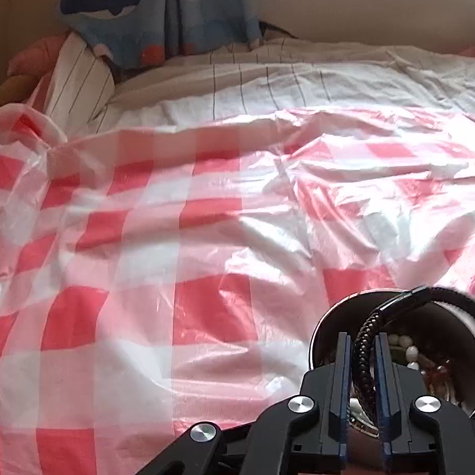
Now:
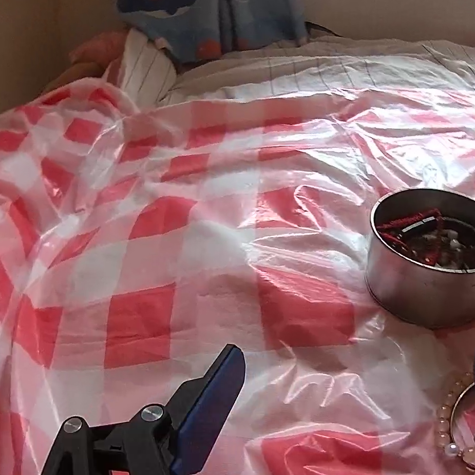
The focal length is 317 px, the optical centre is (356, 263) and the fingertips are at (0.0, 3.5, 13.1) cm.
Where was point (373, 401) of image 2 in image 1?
out of view
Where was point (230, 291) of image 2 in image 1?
[151, 455]
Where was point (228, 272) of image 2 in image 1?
[144, 431]
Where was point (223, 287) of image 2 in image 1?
[142, 448]
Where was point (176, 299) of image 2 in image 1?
[97, 452]
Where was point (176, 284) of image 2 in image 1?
[94, 432]
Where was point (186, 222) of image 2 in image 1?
[94, 338]
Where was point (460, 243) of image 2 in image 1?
[419, 352]
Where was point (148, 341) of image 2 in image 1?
out of view
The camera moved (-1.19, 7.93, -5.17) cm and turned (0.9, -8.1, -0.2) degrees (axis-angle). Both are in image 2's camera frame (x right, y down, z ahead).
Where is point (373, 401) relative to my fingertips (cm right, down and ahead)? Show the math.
In image 1: out of view, so can't triangulate
Depth ≈ 15.2 cm
Right of the camera ≈ 0.8 cm
Down from the camera ≈ 7.1 cm
Offset = (right, down, depth) - fingertips = (0.8, 7.1, 15.2) - (0.0, 3.5, 13.1) = (0.8, 3.6, 2.1) cm
If I closed now, would that point be between the fingertips? no
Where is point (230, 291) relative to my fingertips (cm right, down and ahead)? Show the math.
In image 1: (151, 455)
Lens distortion: too large to triangulate
Depth ≈ 17.5 cm
Right of the camera ≈ -7.4 cm
Down from the camera ≈ 1.7 cm
Offset = (right, down, depth) - fingertips = (-7.4, 1.7, 17.5) - (0.0, 3.5, 13.1) = (-7.4, -1.8, 4.4) cm
If I closed now, would that point be between the fingertips? no
